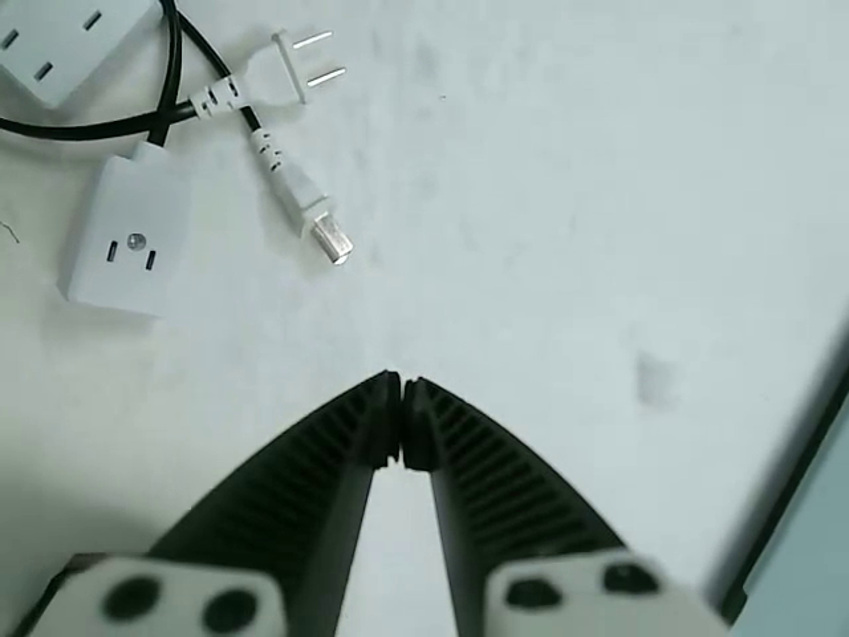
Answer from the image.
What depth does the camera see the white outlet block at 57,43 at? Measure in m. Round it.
About 0.18 m
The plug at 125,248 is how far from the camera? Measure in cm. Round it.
About 19 cm
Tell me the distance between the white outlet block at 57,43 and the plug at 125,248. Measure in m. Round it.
About 0.06 m
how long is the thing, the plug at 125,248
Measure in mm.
About 53 mm
